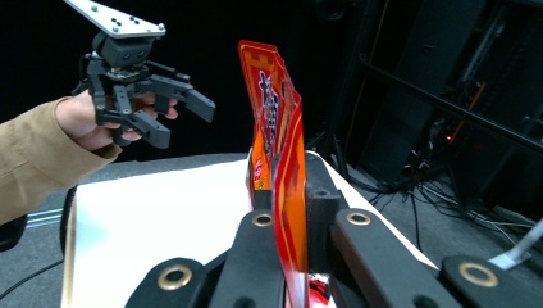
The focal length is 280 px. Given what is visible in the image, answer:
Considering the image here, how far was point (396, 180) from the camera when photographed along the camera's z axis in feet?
5.617

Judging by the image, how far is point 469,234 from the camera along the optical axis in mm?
1594

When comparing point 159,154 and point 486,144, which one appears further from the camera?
point 486,144

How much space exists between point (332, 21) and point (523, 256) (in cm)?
158.0

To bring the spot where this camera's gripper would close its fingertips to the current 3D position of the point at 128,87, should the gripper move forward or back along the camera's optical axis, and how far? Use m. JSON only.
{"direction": "forward", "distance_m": 0.189}

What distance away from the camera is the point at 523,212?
1.711 meters

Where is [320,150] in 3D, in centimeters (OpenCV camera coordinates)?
(30.9, -2.1, 173.5)

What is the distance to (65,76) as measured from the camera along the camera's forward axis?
3.544 ft

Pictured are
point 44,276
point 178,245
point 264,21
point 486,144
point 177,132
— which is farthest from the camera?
point 486,144

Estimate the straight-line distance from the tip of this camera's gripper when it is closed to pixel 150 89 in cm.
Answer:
27.8

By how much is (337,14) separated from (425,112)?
0.687m

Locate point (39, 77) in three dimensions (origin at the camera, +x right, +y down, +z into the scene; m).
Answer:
(-0.877, -0.289, 1.045)

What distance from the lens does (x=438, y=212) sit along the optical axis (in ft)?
5.602

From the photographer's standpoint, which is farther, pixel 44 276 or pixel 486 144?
pixel 486 144

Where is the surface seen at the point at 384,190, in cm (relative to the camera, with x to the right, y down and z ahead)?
(72.1, 23.0, 176.0)

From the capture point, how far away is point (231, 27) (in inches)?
48.94

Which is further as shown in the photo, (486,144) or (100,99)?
(486,144)

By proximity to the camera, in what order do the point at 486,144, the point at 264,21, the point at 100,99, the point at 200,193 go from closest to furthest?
1. the point at 100,99
2. the point at 200,193
3. the point at 264,21
4. the point at 486,144

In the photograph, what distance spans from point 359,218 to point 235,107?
1.446 metres

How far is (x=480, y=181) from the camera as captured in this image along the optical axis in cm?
146.3

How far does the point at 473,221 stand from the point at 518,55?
3.206 ft

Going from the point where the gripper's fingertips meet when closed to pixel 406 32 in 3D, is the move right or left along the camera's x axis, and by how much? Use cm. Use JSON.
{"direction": "right", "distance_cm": 62.2}

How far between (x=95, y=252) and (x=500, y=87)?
2.072m

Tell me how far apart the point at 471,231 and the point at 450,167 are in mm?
505

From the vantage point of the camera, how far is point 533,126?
3.995 feet

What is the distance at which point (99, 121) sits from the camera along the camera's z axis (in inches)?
10.54

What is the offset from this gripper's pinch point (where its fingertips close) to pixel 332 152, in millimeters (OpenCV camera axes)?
(375, -20, 1634)
